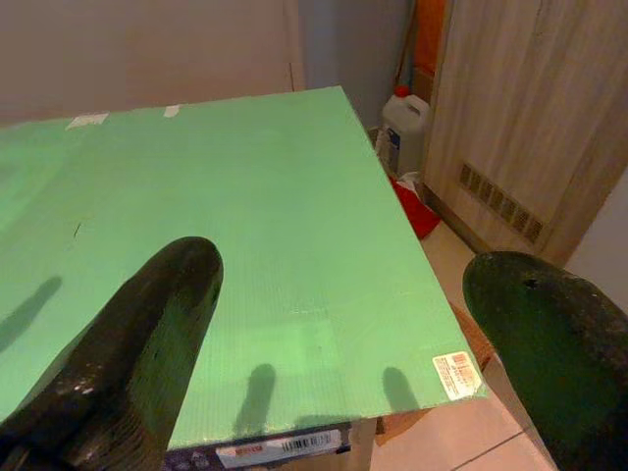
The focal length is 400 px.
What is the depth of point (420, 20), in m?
0.980
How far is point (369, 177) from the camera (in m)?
0.393
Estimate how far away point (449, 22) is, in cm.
80.7
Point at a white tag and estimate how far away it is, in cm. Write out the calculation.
Position in the image: (461, 380)
Endpoints: (449, 355), (468, 395)
Apparent span = sqrt((468 - 449)^2 + (395 - 355)^2) = 44 px
Actual span ≈ 2.5 cm
Distance = focal length * actual span / apparent span = 400 * 2.5 / 44 = 22.7 cm
